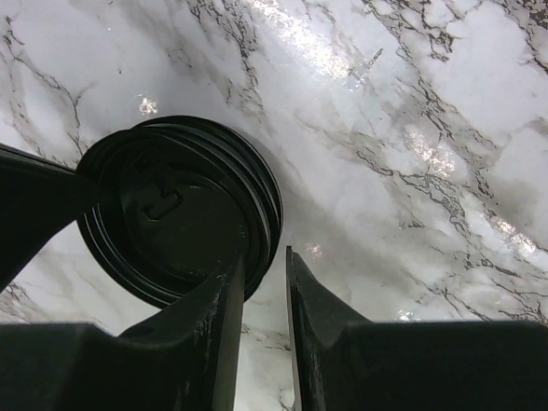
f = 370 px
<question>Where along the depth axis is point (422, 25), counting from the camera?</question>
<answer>16.2 centimeters</answer>
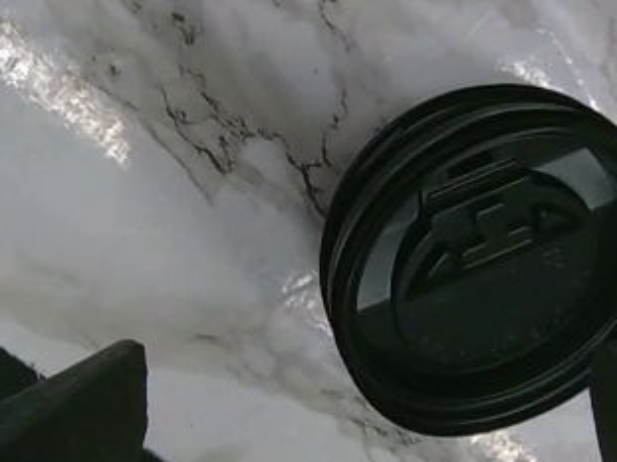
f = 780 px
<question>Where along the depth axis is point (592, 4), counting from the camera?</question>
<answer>20.5 centimeters</answer>
